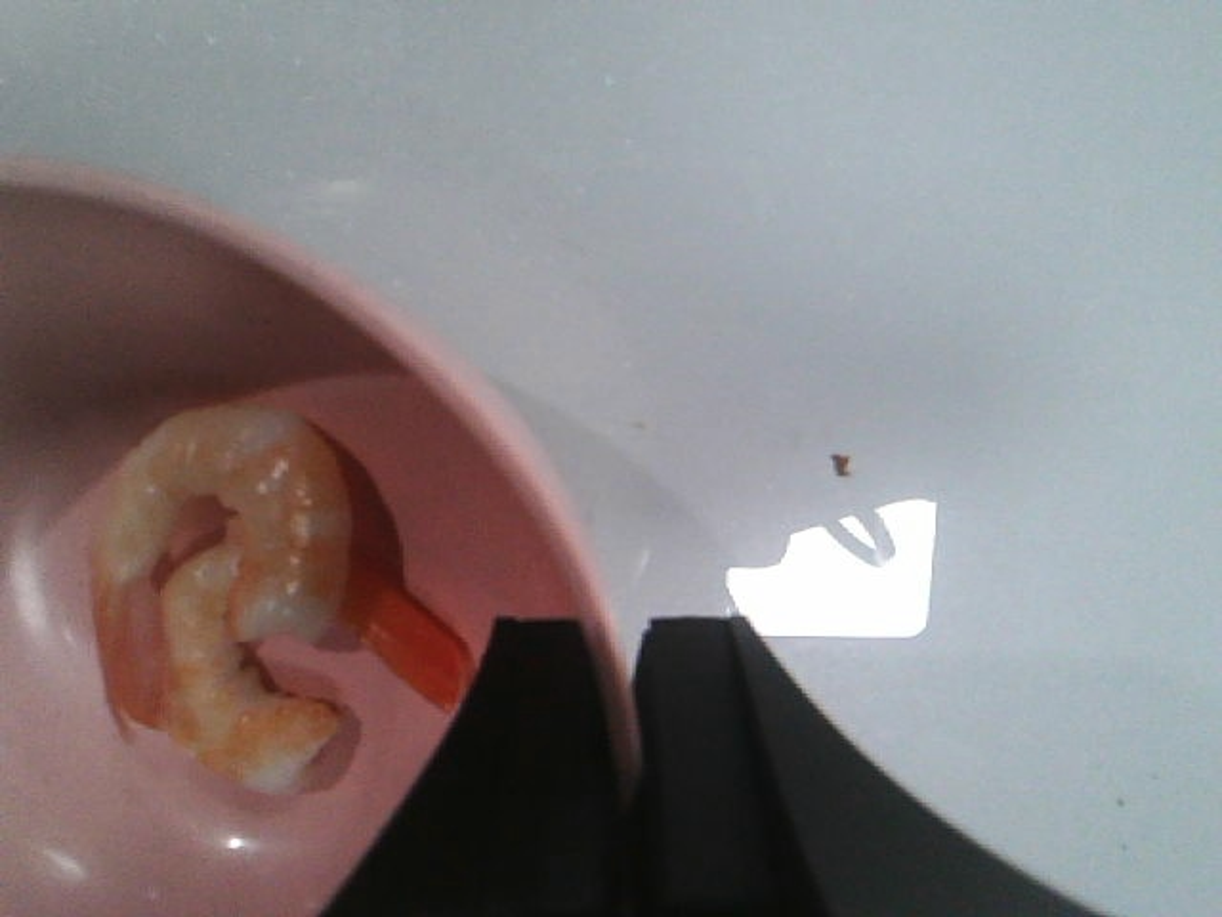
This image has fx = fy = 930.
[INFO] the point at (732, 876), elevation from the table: 76mm.
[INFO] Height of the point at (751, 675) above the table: 52mm.
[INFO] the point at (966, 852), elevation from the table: 78mm.
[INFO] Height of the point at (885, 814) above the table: 75mm.
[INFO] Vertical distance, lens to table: 141mm.
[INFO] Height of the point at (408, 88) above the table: 0mm.
